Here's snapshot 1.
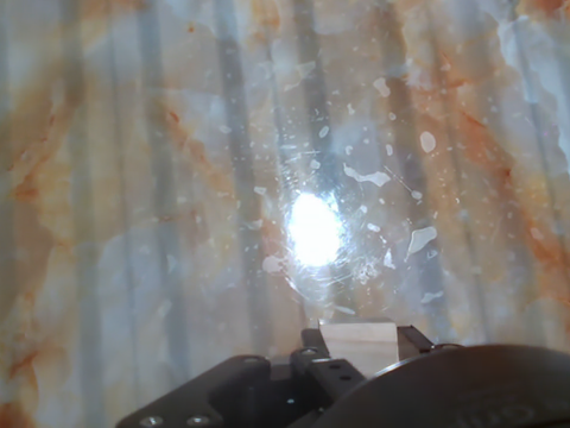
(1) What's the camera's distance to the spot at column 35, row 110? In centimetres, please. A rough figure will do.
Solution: Close to 30 cm.
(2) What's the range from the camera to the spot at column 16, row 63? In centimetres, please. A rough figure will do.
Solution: About 31 cm.
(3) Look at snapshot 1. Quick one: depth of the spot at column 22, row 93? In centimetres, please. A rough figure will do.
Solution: 31 cm or so.
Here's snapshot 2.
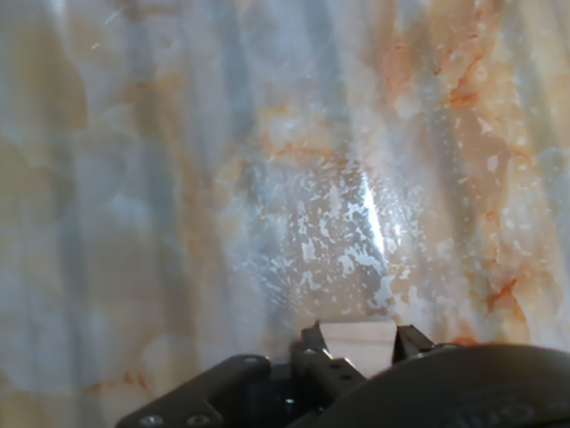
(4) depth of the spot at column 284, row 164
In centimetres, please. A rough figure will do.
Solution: Estimated at 25 cm.
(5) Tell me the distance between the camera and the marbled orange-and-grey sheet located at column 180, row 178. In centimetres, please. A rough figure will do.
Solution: The camera is 25 cm from the marbled orange-and-grey sheet located at column 180, row 178.
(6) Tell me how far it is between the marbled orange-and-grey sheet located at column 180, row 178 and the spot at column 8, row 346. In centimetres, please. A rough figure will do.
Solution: About 11 cm.
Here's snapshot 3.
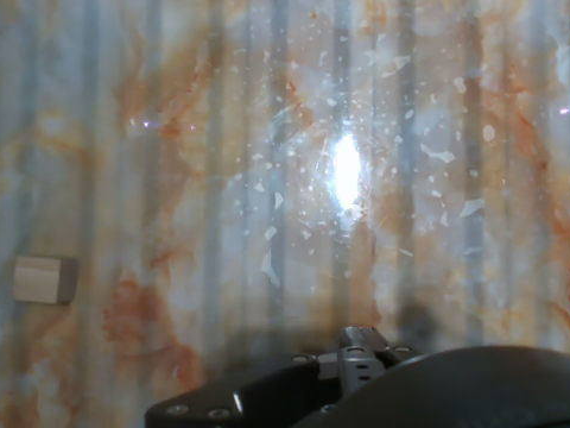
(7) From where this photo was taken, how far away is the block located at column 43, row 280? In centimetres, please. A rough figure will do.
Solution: That's 35 cm.
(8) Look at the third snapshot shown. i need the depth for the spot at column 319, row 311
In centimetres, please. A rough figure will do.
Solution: I'd say 37 cm.
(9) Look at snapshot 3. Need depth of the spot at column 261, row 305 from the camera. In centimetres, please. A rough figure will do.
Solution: 37 cm.
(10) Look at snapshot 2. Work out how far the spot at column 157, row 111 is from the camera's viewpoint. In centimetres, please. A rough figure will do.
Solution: Around 26 cm.
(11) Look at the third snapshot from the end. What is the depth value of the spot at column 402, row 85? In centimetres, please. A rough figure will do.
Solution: About 30 cm from the camera.
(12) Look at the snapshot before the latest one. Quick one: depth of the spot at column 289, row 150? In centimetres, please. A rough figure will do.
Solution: The spot at column 289, row 150 sits about 26 cm away.
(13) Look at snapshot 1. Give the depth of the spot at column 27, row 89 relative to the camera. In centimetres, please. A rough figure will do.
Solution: The spot at column 27, row 89 sits about 31 cm away.
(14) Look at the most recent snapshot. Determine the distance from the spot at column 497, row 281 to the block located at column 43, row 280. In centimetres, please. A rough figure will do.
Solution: Looks like 30 cm.
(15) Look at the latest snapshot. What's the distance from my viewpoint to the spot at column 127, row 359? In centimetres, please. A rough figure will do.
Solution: Close to 37 cm.
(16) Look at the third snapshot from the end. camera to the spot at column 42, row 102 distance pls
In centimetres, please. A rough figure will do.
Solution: 31 cm, roughly.
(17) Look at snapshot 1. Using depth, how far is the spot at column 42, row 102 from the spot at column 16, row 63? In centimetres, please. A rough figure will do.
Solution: Estimated: 3 cm.
